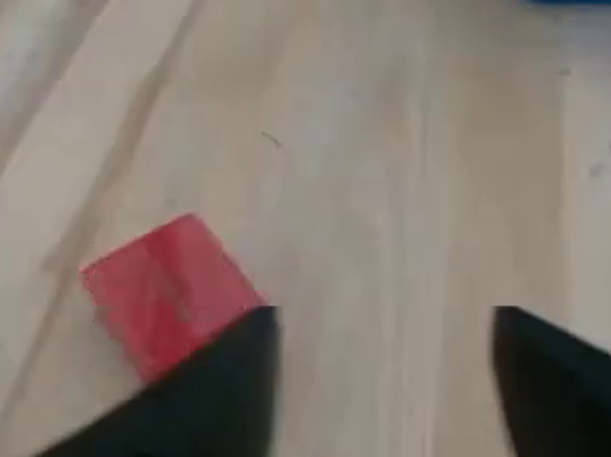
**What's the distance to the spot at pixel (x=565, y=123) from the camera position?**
31.3 centimeters

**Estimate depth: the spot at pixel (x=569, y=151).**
30.2 centimeters

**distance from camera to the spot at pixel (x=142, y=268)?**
22.2 centimeters

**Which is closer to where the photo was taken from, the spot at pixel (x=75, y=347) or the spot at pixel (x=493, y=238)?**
The spot at pixel (x=75, y=347)

